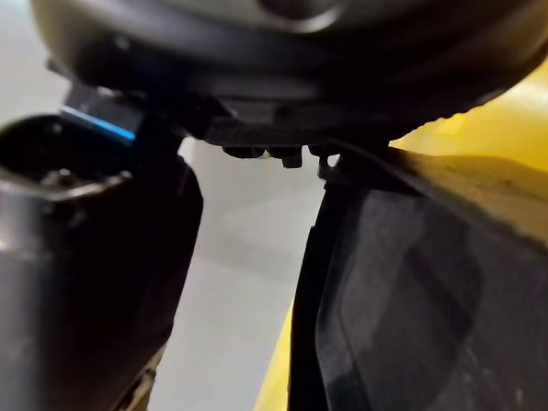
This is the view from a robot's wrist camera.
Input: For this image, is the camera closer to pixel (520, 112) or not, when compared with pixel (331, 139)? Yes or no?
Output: No
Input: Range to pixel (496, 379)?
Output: 0.061 m
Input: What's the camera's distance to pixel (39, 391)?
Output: 0.052 m
